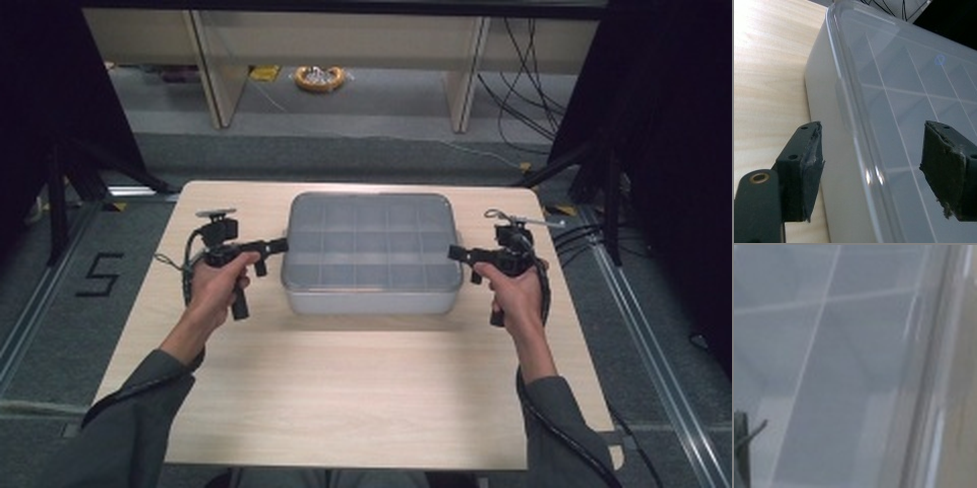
The spot at pixel x=975, y=486 appears at a camera distance of 19 cm.
The distance from the spot at pixel x=938, y=328 to the spot at pixel x=971, y=477 is 7 cm.
Measured from the camera, the spot at pixel x=971, y=477 is 19 cm away.
Of the two, the spot at pixel x=938, y=328 and the spot at pixel x=973, y=482, the one nearest the camera is the spot at pixel x=938, y=328.
